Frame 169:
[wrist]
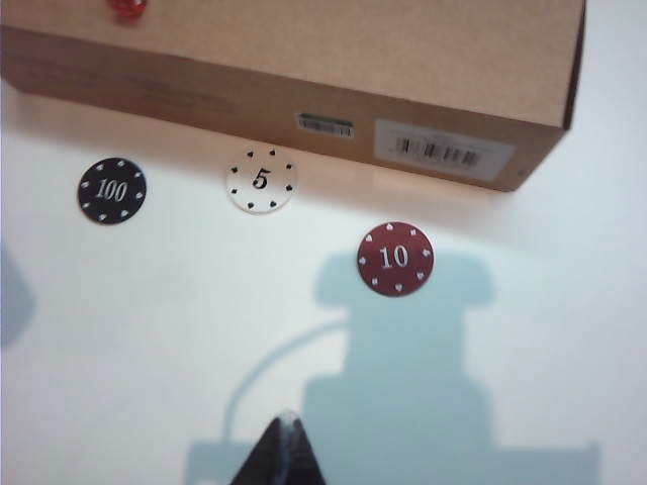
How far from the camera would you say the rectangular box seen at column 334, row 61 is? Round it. 19 centimeters.
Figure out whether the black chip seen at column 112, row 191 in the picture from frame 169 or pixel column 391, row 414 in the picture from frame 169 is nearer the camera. Pixel column 391, row 414 in the picture from frame 169.
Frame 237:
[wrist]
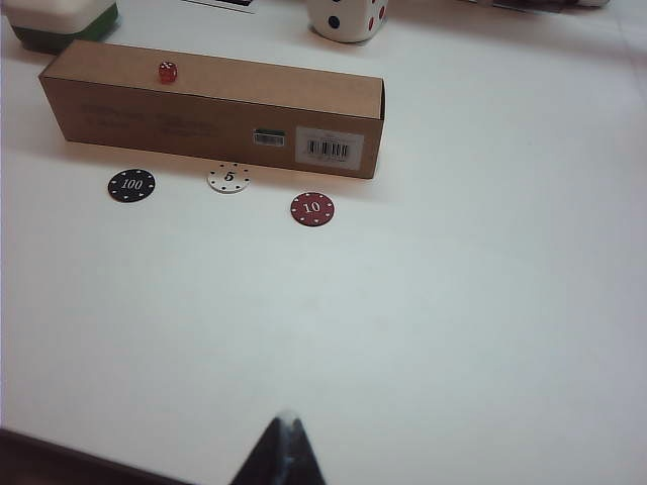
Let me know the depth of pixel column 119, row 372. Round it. 30 centimeters.
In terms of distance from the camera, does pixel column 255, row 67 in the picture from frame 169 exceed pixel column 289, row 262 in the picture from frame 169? No.
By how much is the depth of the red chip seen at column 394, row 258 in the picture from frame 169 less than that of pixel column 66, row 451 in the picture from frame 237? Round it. 4 centimeters.
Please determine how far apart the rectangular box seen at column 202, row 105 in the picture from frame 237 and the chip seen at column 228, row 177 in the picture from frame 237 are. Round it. 7 centimeters.
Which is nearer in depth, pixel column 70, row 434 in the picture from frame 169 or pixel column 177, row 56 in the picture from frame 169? Pixel column 177, row 56 in the picture from frame 169.
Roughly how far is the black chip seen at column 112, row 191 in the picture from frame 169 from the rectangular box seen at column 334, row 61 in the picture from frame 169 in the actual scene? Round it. 15 centimeters.
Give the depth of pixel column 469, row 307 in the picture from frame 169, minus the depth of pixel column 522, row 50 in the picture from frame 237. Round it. -38 centimeters.
